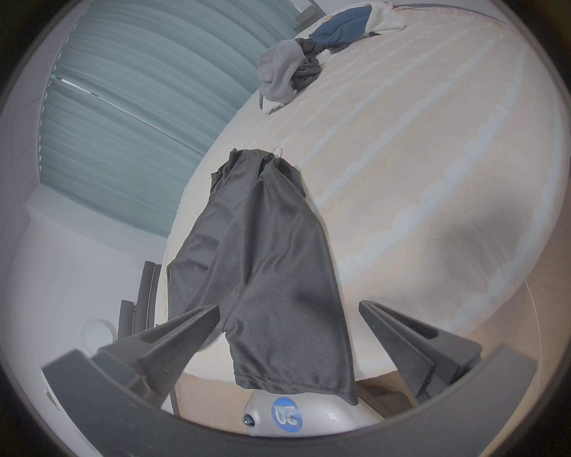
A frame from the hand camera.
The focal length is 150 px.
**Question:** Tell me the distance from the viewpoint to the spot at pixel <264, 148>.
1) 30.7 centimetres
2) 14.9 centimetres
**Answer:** 1

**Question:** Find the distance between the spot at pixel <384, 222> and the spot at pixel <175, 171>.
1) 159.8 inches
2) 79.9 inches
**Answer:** 2

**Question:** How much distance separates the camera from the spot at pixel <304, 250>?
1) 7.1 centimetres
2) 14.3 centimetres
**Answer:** 2

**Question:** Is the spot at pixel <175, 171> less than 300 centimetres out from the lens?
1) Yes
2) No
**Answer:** 1

